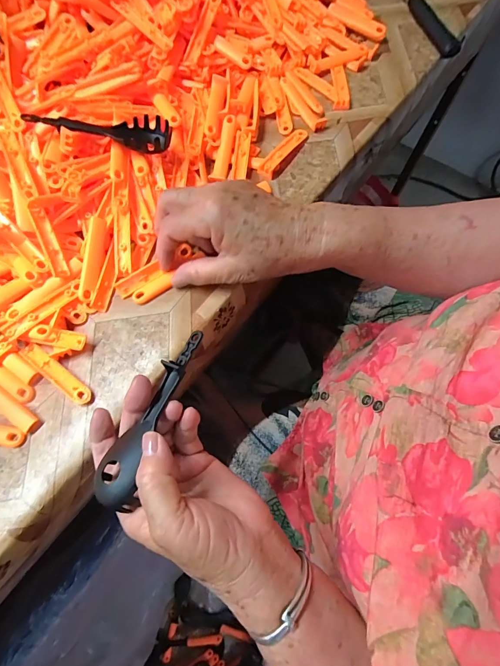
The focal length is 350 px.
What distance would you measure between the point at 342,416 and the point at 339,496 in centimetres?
6.9

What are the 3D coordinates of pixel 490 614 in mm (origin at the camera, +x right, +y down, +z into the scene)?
(115, 136, 163)

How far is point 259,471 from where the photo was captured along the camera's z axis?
0.390 meters

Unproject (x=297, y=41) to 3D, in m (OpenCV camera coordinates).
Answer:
(0.056, -0.354, 0.453)

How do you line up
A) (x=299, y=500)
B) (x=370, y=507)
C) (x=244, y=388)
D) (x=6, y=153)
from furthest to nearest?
(x=244, y=388) > (x=299, y=500) > (x=6, y=153) > (x=370, y=507)

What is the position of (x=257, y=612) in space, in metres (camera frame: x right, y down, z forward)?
(0.004, 0.167, 0.196)

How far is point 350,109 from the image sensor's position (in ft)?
1.377

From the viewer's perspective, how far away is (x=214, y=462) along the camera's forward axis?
25.8 cm

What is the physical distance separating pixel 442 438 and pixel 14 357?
0.323 m

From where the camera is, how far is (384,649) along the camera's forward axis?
18.1 cm

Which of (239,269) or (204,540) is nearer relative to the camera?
(204,540)

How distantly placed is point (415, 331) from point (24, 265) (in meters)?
0.353

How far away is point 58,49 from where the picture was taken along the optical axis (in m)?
0.349

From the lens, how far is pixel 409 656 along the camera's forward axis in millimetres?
175

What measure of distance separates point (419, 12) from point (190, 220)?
0.502 m

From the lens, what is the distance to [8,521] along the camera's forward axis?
230 millimetres

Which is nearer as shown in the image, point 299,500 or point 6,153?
point 6,153

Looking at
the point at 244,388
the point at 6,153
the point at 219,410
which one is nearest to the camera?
the point at 6,153

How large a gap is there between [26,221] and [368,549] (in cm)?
36.9

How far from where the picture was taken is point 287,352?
3.998 feet

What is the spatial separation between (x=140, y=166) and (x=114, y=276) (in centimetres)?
10.9

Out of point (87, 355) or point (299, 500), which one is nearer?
point (87, 355)

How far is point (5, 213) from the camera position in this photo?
29.7cm
